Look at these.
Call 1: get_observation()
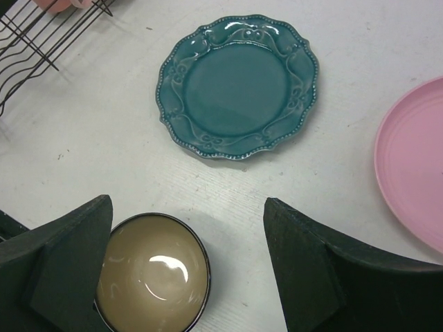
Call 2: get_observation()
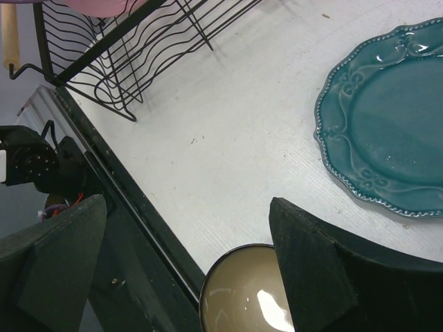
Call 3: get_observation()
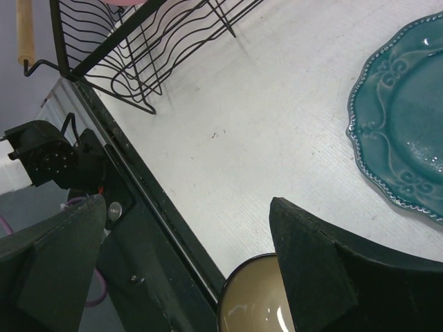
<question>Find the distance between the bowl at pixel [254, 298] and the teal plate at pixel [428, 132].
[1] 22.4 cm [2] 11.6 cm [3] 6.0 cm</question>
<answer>1</answer>
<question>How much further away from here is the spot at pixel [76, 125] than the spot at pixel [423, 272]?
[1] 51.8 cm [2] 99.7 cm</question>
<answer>1</answer>
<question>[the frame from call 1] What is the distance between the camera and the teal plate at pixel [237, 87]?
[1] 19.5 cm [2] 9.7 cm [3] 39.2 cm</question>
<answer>3</answer>
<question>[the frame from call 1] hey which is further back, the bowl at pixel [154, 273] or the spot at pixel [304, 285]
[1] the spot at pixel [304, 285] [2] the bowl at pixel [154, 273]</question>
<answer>2</answer>
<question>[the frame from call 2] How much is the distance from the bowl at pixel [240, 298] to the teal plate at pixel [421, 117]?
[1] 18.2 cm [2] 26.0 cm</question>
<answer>2</answer>
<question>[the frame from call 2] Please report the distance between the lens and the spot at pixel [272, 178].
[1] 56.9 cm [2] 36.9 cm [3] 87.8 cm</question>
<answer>2</answer>
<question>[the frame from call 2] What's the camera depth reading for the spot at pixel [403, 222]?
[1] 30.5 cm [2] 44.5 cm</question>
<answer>1</answer>
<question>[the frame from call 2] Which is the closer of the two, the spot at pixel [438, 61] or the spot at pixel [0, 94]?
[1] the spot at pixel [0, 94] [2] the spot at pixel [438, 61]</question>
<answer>2</answer>
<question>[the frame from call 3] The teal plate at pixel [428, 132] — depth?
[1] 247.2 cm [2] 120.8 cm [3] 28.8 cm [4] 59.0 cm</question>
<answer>3</answer>
